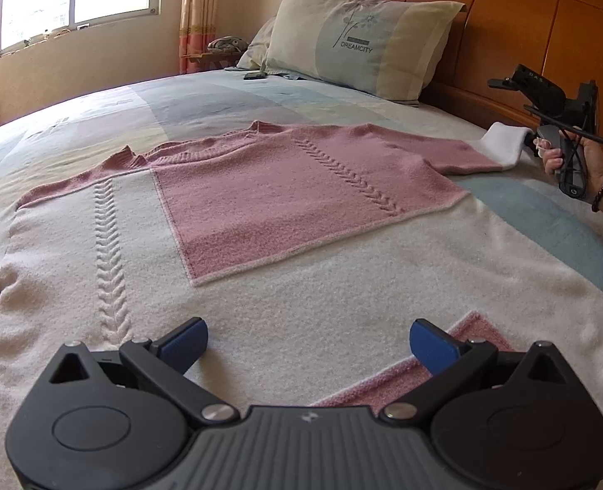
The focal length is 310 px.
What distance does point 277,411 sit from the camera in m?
0.06

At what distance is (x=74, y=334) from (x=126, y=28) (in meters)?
2.47

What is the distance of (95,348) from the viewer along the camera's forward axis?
13.7 cm

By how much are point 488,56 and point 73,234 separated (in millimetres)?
946

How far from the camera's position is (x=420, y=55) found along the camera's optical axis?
65.7 centimetres

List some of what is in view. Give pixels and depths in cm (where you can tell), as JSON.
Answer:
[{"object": "white cuff", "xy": [502, 145], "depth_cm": 44.1}, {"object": "wooden headboard", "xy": [521, 16]}, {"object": "bed", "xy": [179, 104], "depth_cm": 59.2}, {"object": "pillow", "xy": [354, 36], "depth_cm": 72.0}]

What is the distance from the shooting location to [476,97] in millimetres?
671

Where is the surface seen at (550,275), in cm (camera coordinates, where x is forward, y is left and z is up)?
(20.7, -21.8, -2.6)

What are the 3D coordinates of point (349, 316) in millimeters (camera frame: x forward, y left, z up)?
(171, -27, -40)

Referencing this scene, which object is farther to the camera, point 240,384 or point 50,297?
point 50,297

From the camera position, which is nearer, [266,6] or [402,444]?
[402,444]

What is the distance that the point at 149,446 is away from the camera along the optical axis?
0.149 feet

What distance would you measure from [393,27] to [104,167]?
756 millimetres

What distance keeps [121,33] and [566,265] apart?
261.4 cm

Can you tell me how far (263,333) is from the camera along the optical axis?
15.8 cm

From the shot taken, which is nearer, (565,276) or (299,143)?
(565,276)

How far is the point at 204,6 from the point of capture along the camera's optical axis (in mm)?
1688

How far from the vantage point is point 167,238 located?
0.22 metres
